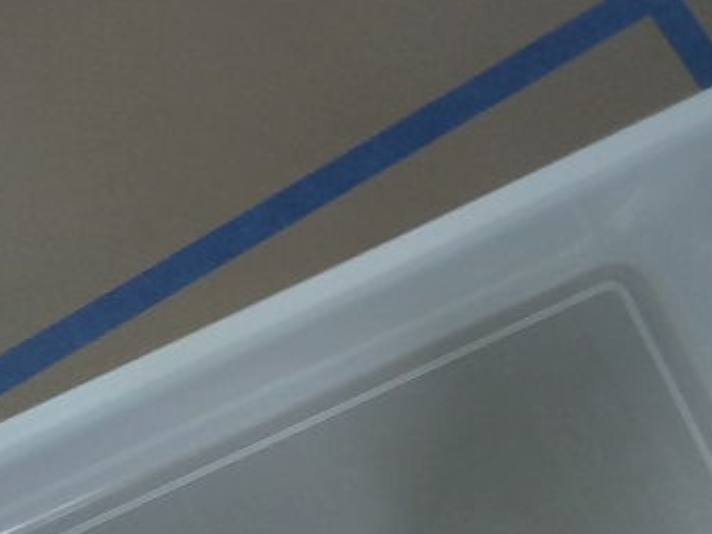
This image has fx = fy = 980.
Weighing the spot at pixel x=547, y=62 against the spot at pixel x=429, y=257 for camera distance, the nearer is the spot at pixel x=429, y=257.
The z-distance from the camera to the spot at pixel x=135, y=381 is 0.16 meters.
The spot at pixel x=591, y=432 lies at roughly 0.26 meters from the camera.
In the real scene, the spot at pixel x=240, y=70 and the spot at pixel x=135, y=381 are separated by 0.14 meters, point to point.
From the look of it, the spot at pixel x=582, y=469 is 0.25 meters from the camera.
The spot at pixel x=240, y=70 lies at roughly 0.28 meters from the camera.
The camera is separated from the spot at pixel x=213, y=43 by 0.28 meters.
